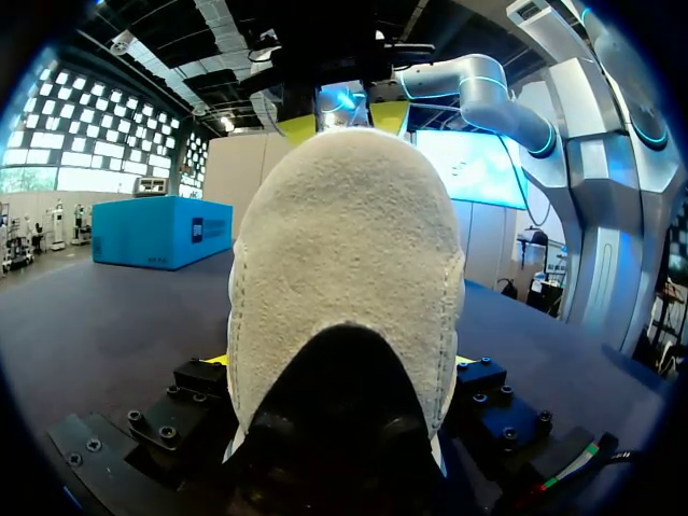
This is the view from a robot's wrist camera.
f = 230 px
Is the distance from the camera to point (377, 264) smaller than the distance from the camera to point (184, 245)?
Answer:
Yep
Compared with point (165, 220), is point (411, 290) closer to the camera?
Answer:
Yep
For the log: distance between point (165, 220) and point (184, 245)? Give it in centimetres. Tell me briefly.
Answer:
Point (165, 220) and point (184, 245) sit about 7.3cm from each other.
Given 14cm, is point (224, 277) nearer the camera than that?
Answer:
Nope
